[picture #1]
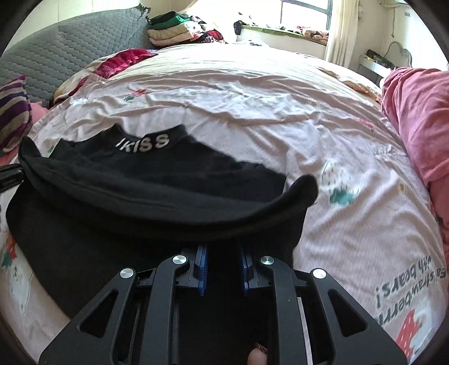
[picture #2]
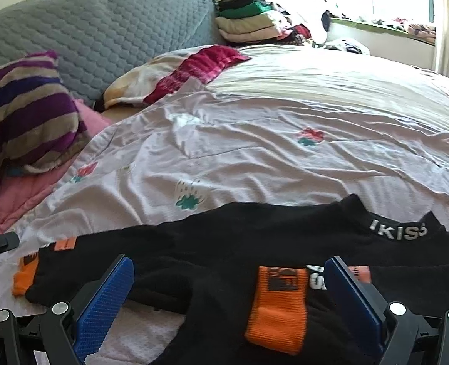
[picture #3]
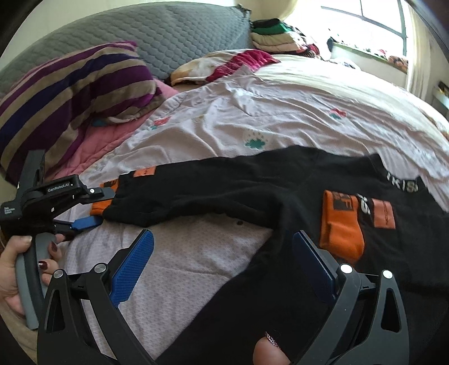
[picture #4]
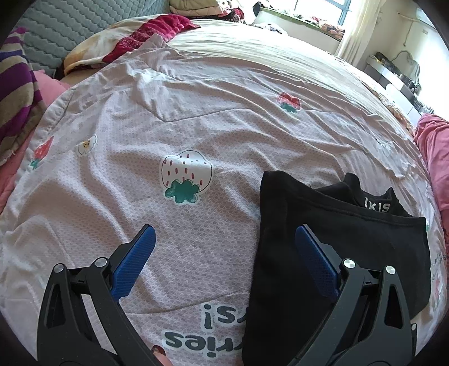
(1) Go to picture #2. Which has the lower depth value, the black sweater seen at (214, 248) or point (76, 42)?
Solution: the black sweater seen at (214, 248)
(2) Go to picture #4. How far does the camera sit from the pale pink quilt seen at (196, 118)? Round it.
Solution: 0.24 m
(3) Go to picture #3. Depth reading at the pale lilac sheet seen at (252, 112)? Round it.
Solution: 0.40 m
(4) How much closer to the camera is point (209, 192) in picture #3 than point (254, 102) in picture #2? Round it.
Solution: 0.35 m
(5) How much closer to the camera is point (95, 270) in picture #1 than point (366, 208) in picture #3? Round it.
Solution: 0.06 m
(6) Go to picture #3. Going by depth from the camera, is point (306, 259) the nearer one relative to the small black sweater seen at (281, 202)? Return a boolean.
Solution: true
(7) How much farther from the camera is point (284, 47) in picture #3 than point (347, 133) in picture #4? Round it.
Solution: 0.91 m
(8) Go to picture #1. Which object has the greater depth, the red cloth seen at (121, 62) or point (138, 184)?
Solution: the red cloth seen at (121, 62)
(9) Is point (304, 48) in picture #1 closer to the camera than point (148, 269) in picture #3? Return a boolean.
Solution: false
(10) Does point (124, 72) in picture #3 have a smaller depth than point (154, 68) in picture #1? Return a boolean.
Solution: true
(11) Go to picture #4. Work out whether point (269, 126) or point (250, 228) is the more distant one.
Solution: point (269, 126)
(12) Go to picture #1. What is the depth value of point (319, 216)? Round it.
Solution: 0.15 m
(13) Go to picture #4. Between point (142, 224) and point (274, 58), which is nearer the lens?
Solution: point (142, 224)
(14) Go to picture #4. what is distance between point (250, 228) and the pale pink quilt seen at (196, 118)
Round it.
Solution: 0.17 m
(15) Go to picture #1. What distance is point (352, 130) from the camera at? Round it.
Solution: 0.26 m
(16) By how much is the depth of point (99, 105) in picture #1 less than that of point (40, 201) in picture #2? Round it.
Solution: 0.07 m
